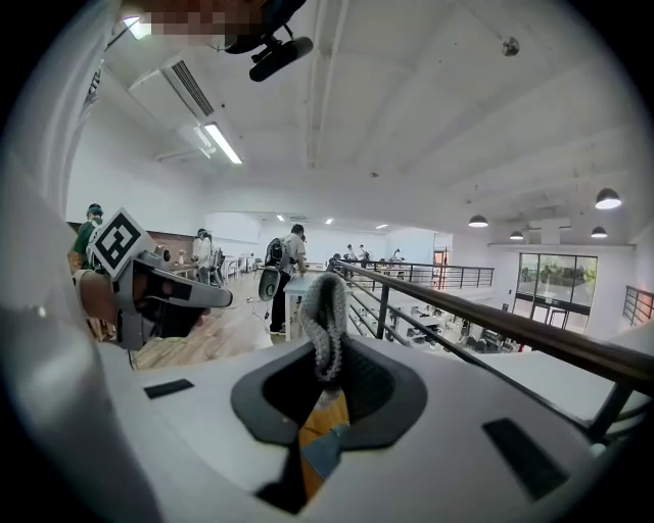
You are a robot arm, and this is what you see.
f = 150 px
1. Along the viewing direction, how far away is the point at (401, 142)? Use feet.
8.4 feet.
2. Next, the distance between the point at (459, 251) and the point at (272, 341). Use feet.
19.3 feet.
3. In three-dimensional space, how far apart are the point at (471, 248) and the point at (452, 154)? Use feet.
11.4 feet.
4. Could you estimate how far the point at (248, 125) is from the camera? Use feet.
6.8 feet.
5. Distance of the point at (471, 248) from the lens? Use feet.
14.1 feet.
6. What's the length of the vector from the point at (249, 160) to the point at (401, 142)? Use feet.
11.5 feet.
